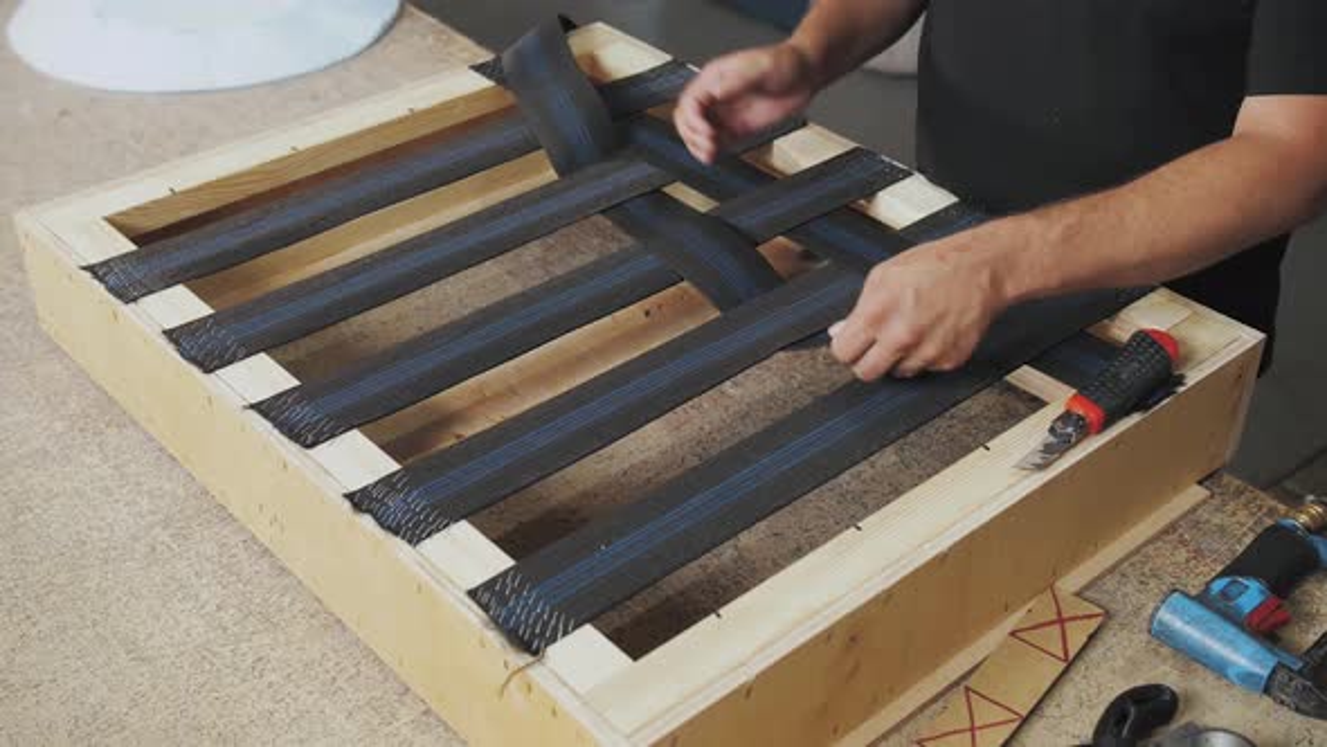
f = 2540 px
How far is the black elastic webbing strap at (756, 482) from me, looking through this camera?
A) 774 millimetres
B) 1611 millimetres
B)
